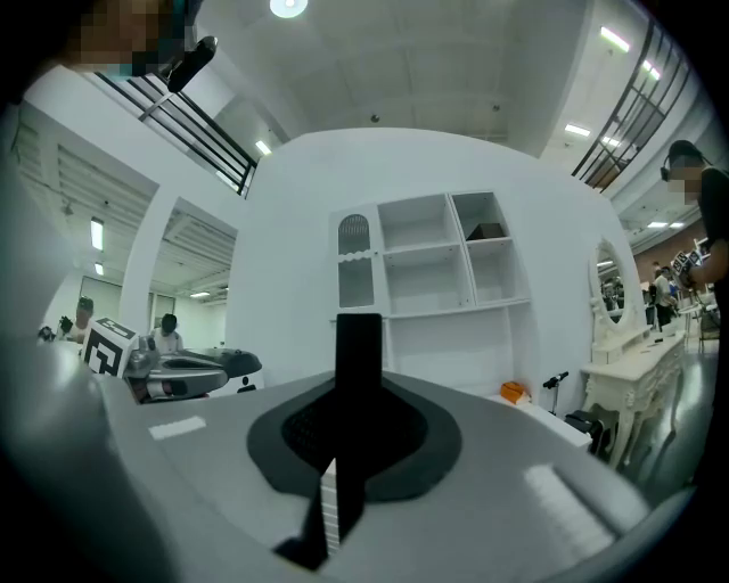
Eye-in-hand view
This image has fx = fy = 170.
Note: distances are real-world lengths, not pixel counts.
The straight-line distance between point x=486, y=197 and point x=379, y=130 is 5 ft.
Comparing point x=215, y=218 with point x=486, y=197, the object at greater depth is point x=215, y=218.
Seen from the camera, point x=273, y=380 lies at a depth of 4 ft.
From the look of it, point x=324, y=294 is 4 ft from the camera.
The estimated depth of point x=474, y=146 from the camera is 4 ft.
